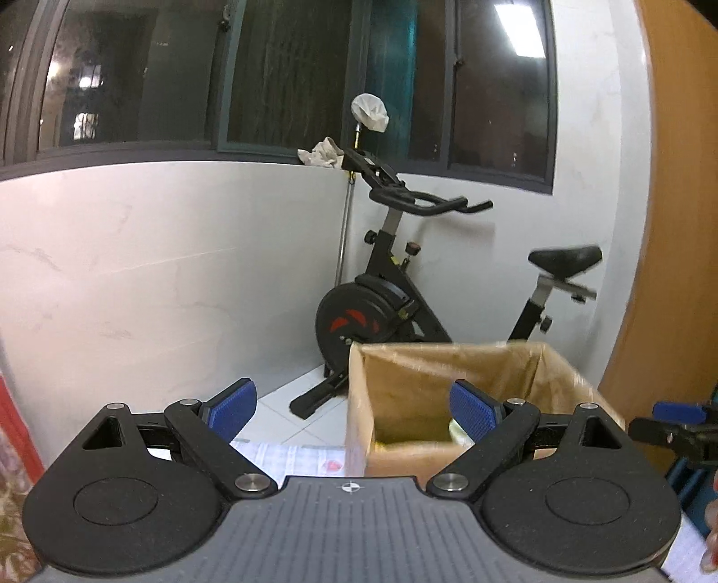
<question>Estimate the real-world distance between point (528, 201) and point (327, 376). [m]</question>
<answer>My estimate is 1.21 m.</answer>
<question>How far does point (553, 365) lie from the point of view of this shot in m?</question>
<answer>The camera is 0.41 m from point (553, 365).</answer>
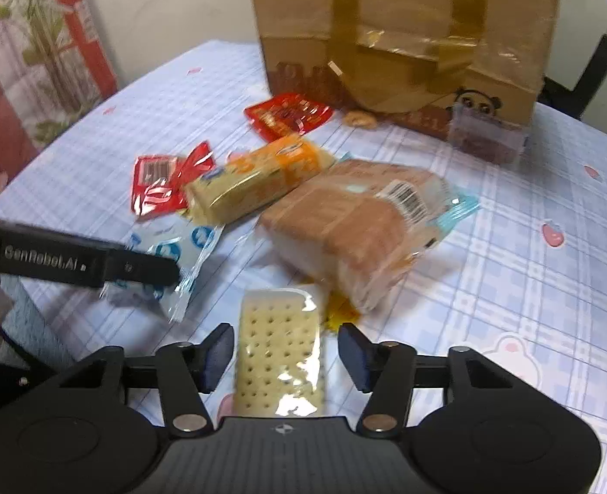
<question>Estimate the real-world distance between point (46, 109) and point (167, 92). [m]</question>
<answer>My estimate is 0.46 m.</answer>
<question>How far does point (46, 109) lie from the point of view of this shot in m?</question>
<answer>The camera is 0.57 m from point (46, 109).</answer>
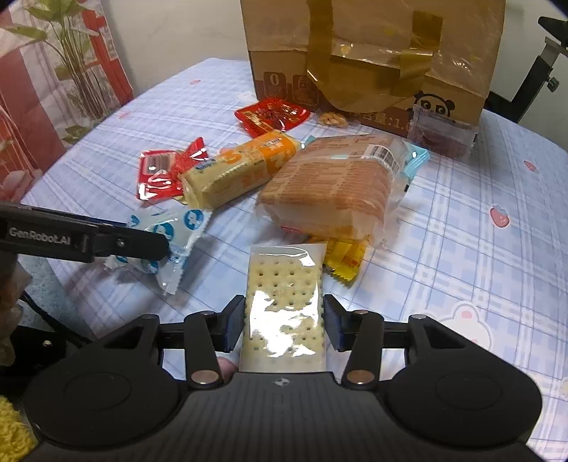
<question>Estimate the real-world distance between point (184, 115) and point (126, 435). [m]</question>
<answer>My estimate is 0.42 m.</answer>
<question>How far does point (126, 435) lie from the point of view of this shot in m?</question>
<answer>The camera is 0.03 m from point (126, 435).</answer>
